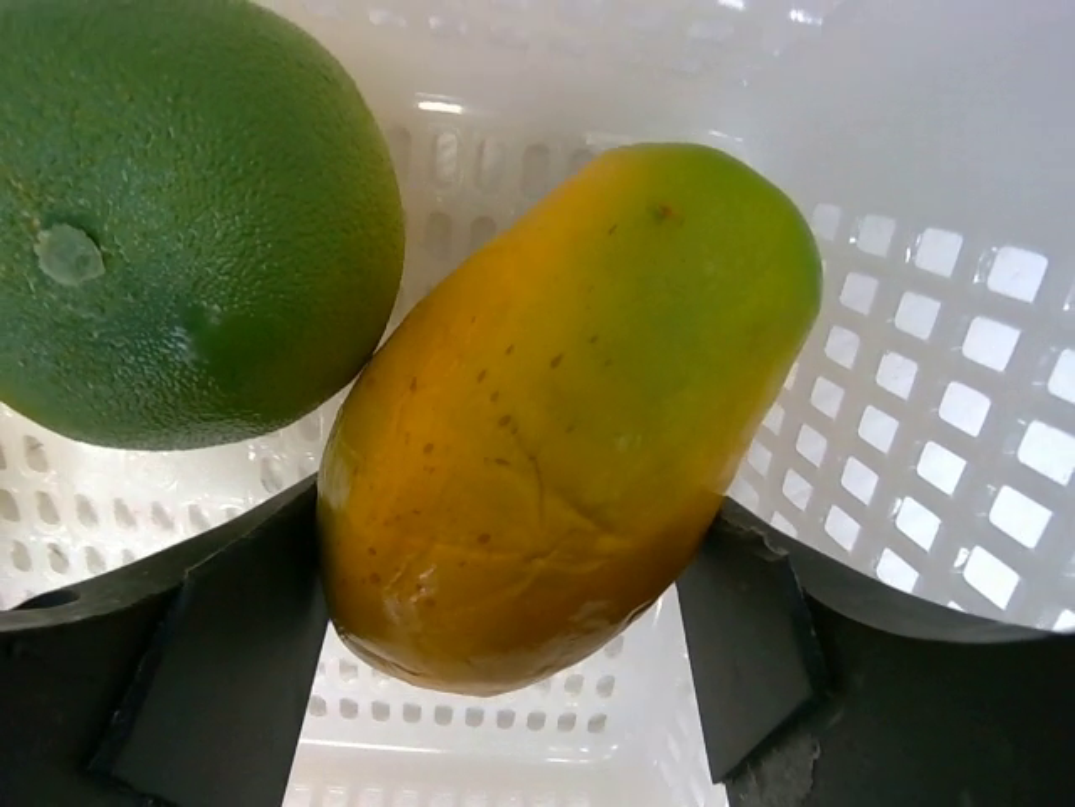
Question: Which word wrongly describes where the green round fruit seen at (x=204, y=214) is relative to the yellow-green oblong fruit seen at (x=540, y=444), left or right?
Answer: Right

Question: Does a band rising from the image's bottom edge touch the yellow-green oblong fruit seen at (x=540, y=444) before it touches the green round fruit seen at (x=204, y=214)?
Answer: Yes

